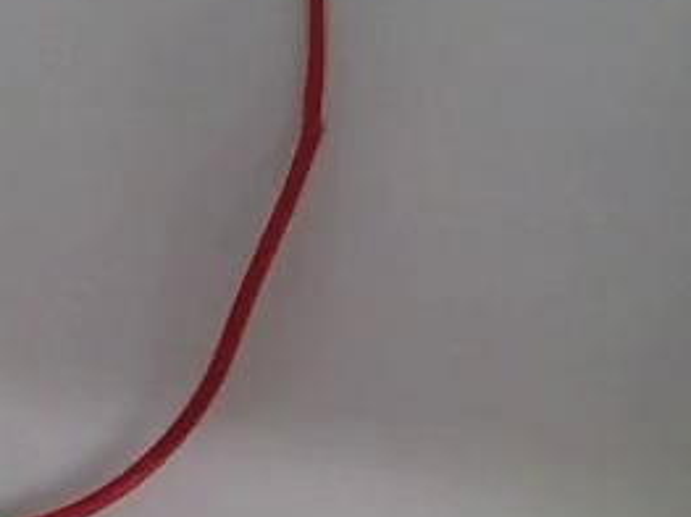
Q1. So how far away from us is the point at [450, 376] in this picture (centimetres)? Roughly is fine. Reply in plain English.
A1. From where the picture was taken, the point at [450, 376] is about 17 centimetres away.

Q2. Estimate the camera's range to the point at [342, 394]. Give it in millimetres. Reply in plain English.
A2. Looking through the camera, the point at [342, 394] is about 169 millimetres away.

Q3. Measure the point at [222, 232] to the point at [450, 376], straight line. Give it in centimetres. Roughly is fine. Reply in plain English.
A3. distance from the point at [222, 232] to the point at [450, 376] is roughly 4 centimetres

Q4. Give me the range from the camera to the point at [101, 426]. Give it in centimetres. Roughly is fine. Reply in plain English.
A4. From the viewpoint of this photo, the point at [101, 426] is 17 centimetres away.

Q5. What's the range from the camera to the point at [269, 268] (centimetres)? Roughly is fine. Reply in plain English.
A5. The point at [269, 268] lies at roughly 17 centimetres from the camera.

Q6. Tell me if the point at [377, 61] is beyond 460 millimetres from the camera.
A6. No

